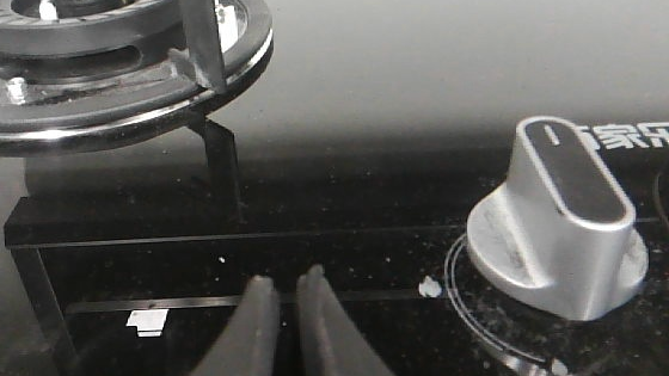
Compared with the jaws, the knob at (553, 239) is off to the right.
